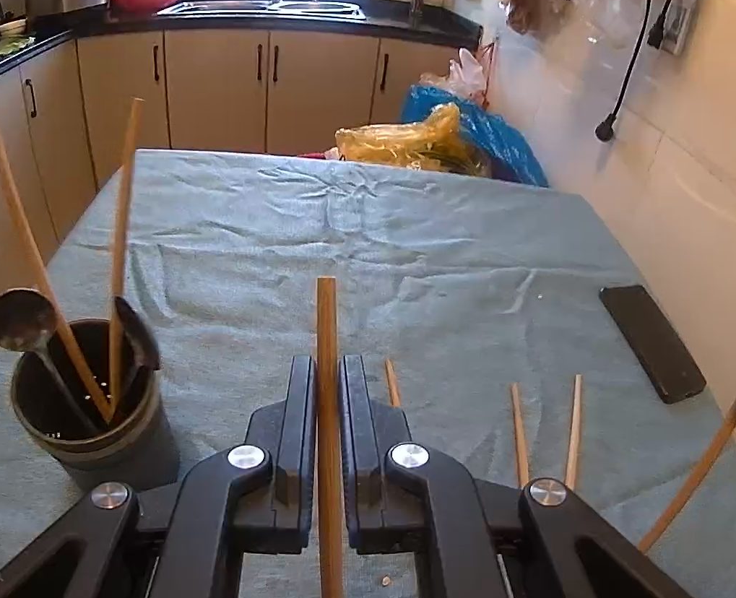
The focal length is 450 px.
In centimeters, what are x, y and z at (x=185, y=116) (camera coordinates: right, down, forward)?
(-64.7, -64.6, 139.5)

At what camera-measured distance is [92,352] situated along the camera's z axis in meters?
0.218

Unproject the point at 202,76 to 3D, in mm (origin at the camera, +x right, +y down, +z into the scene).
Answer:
(-556, -753, 1296)

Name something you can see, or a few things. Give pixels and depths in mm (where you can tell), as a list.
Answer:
- counter (477, 261): 480 mm
- sink (260, 5)
- dark holder (94, 406): 217 mm
- stick (328, 456)
- ladle (19, 321): 171 mm

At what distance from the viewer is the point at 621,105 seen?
65.6 centimetres

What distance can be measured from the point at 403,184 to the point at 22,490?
1.789 feet

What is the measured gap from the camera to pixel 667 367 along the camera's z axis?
38.8 cm

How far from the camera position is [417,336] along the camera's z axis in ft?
1.271

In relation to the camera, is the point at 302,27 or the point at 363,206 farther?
the point at 302,27

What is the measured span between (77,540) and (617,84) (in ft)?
2.944

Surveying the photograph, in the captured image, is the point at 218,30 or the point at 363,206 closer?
the point at 363,206

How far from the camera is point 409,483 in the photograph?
0.249ft

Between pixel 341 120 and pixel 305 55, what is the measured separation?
0.890 ft

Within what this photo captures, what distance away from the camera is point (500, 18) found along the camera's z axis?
1.100 metres

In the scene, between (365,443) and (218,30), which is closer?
(365,443)

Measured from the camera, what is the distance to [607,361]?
39.6cm

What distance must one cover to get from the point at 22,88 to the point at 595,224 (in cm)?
145.7

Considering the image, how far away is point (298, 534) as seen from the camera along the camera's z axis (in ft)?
0.222
